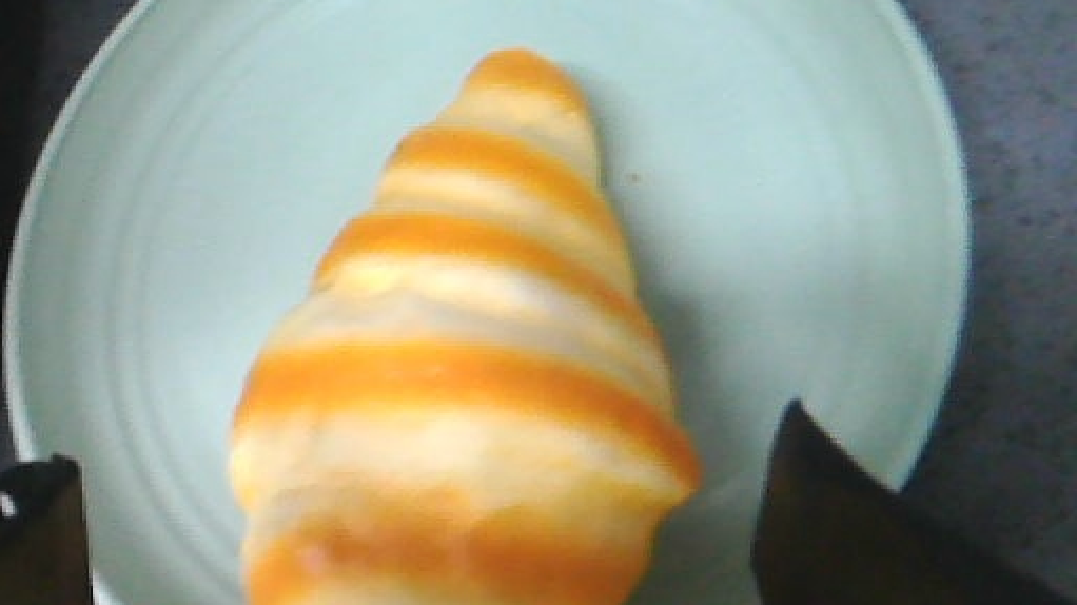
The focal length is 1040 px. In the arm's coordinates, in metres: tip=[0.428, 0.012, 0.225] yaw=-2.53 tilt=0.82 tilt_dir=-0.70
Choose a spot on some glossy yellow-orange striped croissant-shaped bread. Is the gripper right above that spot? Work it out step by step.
Glossy yellow-orange striped croissant-shaped bread: at (456, 439)
Where the gripper would land: (508, 580)
Gap right in the image ≈ -0.005 m
Gap up in the image ≈ 0.021 m
Image right, in the arm's axes = (cos(yaw), sin(yaw)) = (cos(-2.53), sin(-2.53)) = (-0.819, -0.574)
Image up, in the arm's axes = (-sin(yaw), cos(yaw)) = (0.574, -0.819)
Move = gap right × image right + gap up × image up = -0.005 × (-0.819, -0.574) + 0.021 × (0.574, -0.819) = (0.016, -0.014) m
New position = tip + move = (0.428, 0.012) + (0.016, -0.014) = (0.444, -0.002) m
Length of the move = √(0.016² + (-0.014)²) = 0.021 m
Lined up (within 0.02 m)? 0.021 ≥ 0.02, so no
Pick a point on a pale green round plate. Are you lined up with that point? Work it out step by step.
Pale green round plate: at (785, 60)
Where the gripper would land: (508, 580)
Gap right in the image ≈ 0.059 m
Gap up in the image ≈ 0.109 m
Image right, in the arm's axes = (cos(yaw), sin(yaw)) = (cos(-2.53), sin(-2.53)) = (-0.819, -0.574)
Image up, in the arm's axes = (-sin(yaw), cos(yaw)) = (0.574, -0.819)
Move = gap right × image right + gap up × image up = 0.059 × (-0.819, -0.574) + 0.109 × (0.574, -0.819) = (0.014, -0.123) m
New position = tip + move = (0.428, 0.012) + (0.014, -0.123) = (0.442, -0.111) m
Length of the move = √(0.014² + (-0.123)²) = 0.124 m
Lined up (within 0.02 m)? 0.124 ≥ 0.02, so no
